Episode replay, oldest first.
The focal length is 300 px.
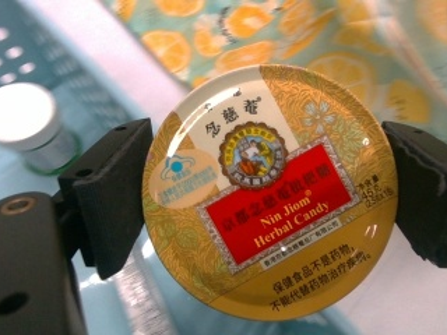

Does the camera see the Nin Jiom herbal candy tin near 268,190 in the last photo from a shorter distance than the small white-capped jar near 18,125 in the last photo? Yes.
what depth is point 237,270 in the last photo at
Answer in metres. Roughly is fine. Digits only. 0.07
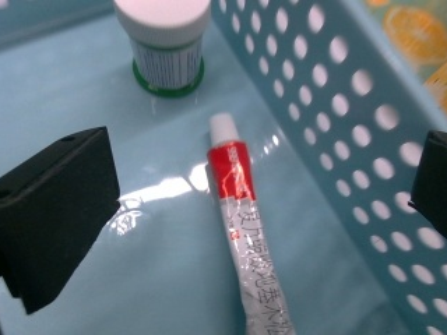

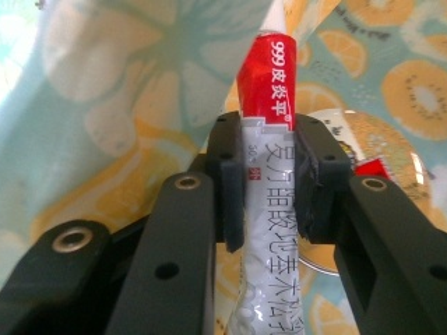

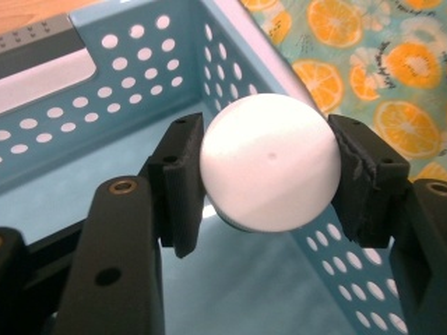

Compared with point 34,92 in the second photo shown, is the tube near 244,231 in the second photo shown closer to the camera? Yes.
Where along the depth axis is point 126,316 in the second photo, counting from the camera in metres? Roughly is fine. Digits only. 0.14
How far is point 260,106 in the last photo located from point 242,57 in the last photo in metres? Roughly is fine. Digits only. 0.07
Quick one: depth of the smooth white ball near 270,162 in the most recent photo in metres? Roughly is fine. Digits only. 0.08
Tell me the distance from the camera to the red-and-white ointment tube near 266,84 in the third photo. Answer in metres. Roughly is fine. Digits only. 0.09
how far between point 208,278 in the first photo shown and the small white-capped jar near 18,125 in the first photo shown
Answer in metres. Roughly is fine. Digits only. 0.16
